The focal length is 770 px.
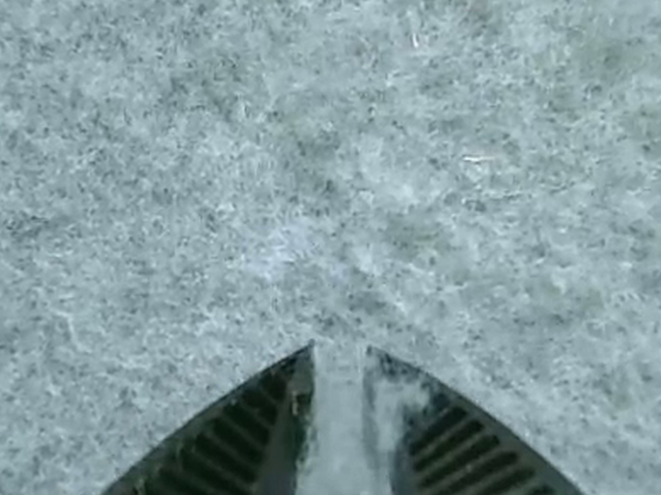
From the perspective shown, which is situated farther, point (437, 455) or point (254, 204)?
point (254, 204)

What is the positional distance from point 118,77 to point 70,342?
2.17 inches

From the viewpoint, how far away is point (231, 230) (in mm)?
152

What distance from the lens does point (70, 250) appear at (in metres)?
0.158

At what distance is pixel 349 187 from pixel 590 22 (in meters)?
0.056

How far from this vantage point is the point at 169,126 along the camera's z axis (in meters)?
0.158

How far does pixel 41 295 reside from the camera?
0.518 feet

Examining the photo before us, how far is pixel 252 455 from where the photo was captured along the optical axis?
4.30 inches

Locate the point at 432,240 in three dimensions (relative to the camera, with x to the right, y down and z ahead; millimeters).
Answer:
(19, -1, 145)

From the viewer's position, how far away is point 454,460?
0.347ft

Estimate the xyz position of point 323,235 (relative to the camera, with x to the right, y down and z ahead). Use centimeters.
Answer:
(-0.1, -0.2, 14.8)

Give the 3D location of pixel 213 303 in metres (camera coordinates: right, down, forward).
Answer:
(-0.023, 0.011, 0.151)

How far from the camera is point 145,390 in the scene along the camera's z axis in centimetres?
15.1

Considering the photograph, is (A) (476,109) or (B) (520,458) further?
(A) (476,109)

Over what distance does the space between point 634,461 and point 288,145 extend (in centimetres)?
8.7

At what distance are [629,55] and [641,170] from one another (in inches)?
0.88

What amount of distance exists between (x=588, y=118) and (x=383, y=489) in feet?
0.259

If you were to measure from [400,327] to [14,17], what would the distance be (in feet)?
0.348

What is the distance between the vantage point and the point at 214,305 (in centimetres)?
15.1

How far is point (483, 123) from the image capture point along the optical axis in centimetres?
14.6

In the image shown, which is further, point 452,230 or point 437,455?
point 452,230
